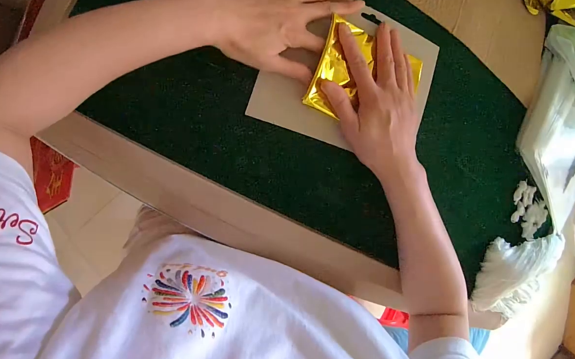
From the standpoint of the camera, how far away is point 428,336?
29.7 cm

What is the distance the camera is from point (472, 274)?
0.40m

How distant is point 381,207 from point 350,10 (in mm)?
225

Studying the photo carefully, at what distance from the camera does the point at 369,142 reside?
0.28 metres

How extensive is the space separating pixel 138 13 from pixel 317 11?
16.8 cm

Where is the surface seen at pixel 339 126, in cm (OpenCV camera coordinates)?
(5.3, -5.3, 29.7)

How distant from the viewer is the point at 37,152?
39.6 centimetres

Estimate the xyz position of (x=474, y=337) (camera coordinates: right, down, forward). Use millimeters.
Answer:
(613, 506, 728)

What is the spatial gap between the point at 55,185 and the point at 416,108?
0.63 meters

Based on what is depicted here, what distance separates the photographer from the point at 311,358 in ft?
0.67

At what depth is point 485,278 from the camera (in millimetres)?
373

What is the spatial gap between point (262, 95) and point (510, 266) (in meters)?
0.44

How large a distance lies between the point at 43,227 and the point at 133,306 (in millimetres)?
78

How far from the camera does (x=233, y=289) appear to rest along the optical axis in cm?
22.4

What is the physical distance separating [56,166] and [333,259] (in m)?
0.53

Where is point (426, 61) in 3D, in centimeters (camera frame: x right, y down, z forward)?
(16.8, -14.1, 31.1)

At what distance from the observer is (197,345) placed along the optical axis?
6.17 inches

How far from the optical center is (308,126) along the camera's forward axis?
0.970ft
